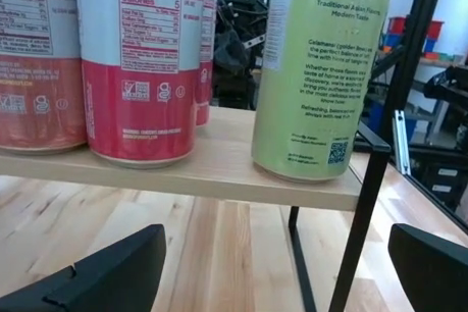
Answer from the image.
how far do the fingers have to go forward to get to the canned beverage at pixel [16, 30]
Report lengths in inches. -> 3.5
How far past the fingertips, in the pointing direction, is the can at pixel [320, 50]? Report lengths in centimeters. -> 9.2
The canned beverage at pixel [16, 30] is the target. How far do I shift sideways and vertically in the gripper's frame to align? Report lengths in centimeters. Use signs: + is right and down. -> [-13.0, -7.2]
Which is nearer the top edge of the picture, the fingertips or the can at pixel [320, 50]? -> the can at pixel [320, 50]
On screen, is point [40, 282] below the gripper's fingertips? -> yes
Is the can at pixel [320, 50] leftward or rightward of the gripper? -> right
